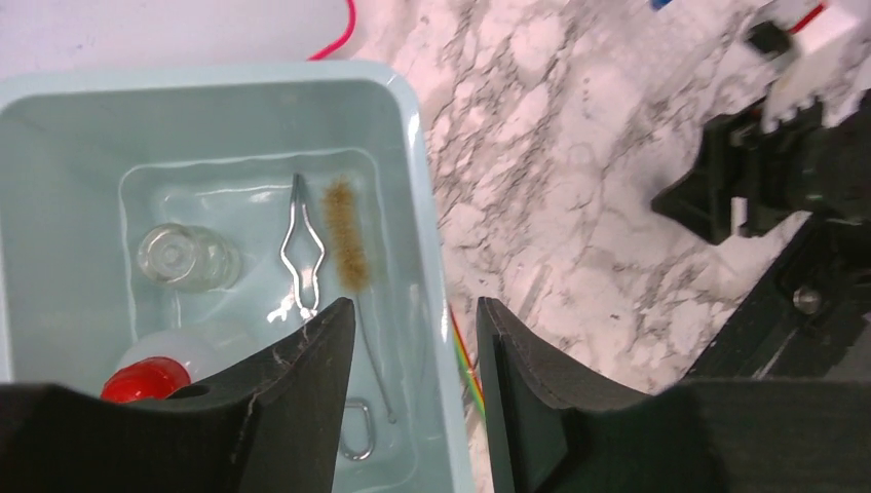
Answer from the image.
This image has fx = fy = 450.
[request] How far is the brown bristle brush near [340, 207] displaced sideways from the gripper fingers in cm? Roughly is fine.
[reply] Left: 7 cm
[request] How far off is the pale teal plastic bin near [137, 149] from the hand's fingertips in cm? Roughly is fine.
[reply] About 24 cm
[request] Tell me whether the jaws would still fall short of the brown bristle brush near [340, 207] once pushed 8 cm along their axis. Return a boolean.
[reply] True
